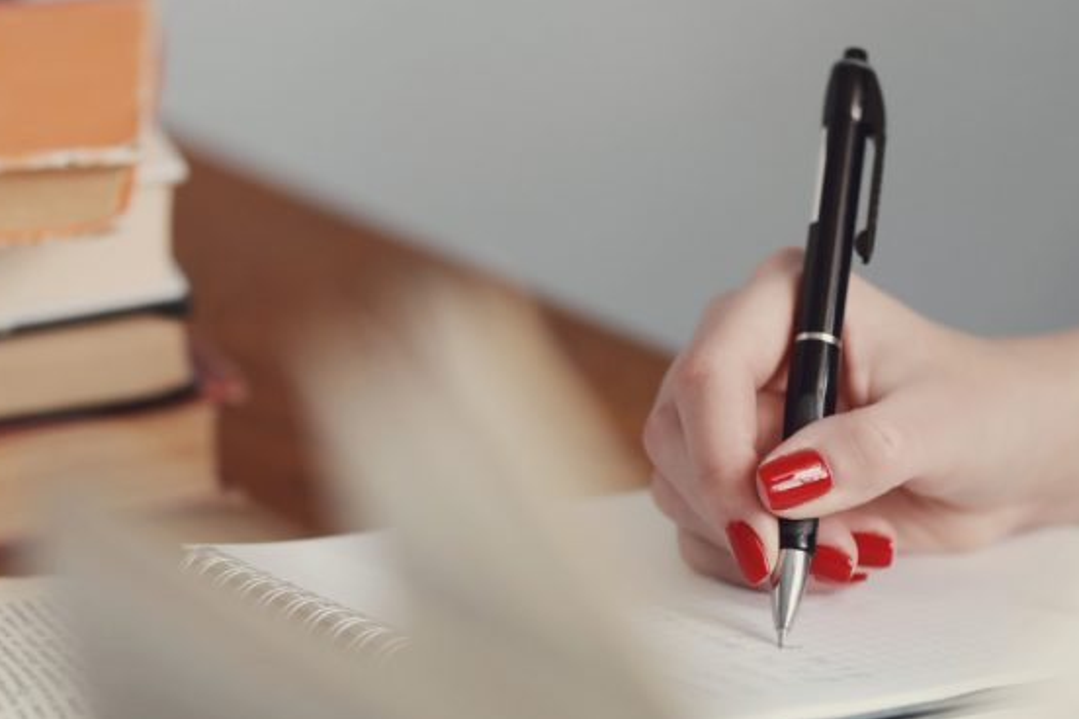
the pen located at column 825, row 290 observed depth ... 72.9 cm
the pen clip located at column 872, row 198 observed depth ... 76.6 cm
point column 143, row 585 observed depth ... 47.1 cm
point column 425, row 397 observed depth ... 52.7 cm
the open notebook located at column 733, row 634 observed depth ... 67.4 cm
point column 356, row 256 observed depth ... 100.4 cm
